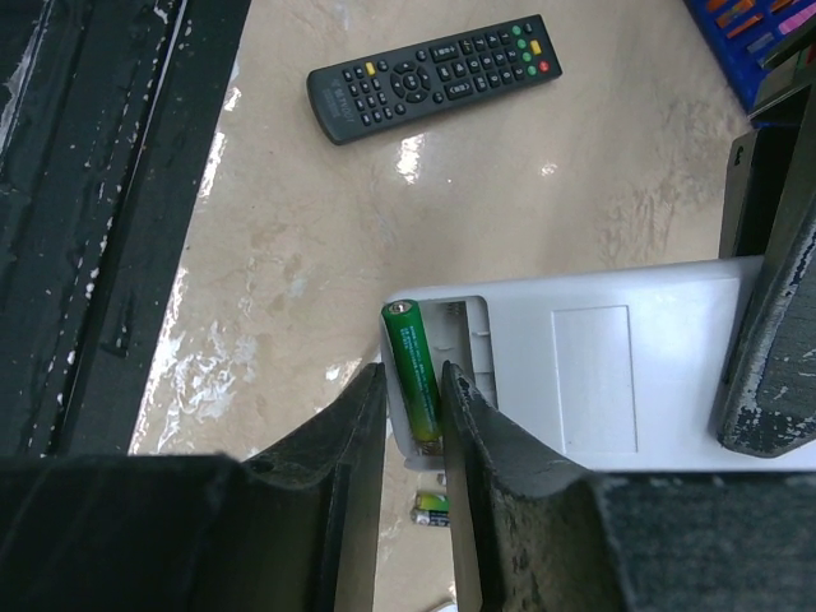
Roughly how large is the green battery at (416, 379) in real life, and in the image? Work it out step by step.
Actual size: about 4.1 cm
Opposite edges: (397, 301), (432, 440)
Apparent size = sqrt((432 - 397)^2 + (440 - 301)^2) = 143 px
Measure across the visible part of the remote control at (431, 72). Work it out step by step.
Actual size: about 4.4 cm
Opposite edges: (422, 44), (443, 109)
Apparent size = sqrt((443 - 422)^2 + (109 - 44)^2) = 68 px
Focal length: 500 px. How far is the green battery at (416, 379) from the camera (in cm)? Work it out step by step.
Distance from the camera = focal length * actual size / apparent size = 500 * 4.1 / 143 = 14.3 cm
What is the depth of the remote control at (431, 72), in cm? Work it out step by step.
Distance from the camera = focal length * actual size / apparent size = 500 * 4.4 / 68 = 32.4 cm
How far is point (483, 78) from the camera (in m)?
0.337
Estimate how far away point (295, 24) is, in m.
0.324
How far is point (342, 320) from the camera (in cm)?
32.8
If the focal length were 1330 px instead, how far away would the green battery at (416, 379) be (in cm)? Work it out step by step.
Distance from the camera = focal length * actual size / apparent size = 1330 * 4.1 / 143 = 38.1 cm
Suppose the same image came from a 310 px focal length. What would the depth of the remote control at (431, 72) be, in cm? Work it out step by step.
Distance from the camera = focal length * actual size / apparent size = 310 * 4.4 / 68 = 20.1 cm
